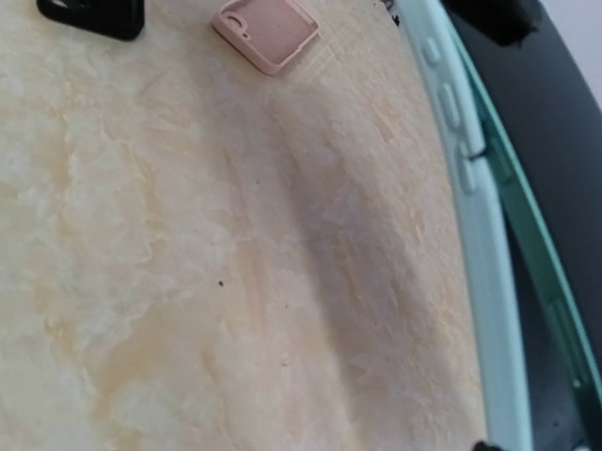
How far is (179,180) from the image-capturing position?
0.919ft

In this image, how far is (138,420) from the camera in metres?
0.195

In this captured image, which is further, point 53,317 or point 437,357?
point 437,357

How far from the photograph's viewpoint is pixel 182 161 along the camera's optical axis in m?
0.290

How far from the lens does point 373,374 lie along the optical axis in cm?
30.0

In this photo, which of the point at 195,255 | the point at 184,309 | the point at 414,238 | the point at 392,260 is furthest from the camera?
the point at 414,238

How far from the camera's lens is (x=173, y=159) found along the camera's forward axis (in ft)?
0.940

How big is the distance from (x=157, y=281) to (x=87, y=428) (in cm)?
8.2

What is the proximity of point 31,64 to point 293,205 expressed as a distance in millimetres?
192

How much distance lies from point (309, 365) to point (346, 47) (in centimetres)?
40.4

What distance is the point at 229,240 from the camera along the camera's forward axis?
282mm

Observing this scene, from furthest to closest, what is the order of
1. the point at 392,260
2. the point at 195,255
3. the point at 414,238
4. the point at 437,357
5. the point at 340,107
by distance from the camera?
the point at 340,107 > the point at 414,238 > the point at 392,260 > the point at 437,357 > the point at 195,255

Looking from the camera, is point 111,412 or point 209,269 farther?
point 209,269

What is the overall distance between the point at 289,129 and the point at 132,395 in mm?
246

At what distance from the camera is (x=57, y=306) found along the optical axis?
7.78 inches

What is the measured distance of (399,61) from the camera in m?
0.642

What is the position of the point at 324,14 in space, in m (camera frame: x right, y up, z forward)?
(0.034, 0.259, 0.560)

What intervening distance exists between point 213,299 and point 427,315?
19.3cm

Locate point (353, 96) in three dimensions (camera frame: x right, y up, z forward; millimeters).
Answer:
(59, 134, 487)

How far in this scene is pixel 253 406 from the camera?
0.235 m

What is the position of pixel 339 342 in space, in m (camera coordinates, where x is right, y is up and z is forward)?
(0.027, -0.073, 0.295)

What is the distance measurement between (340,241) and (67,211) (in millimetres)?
193
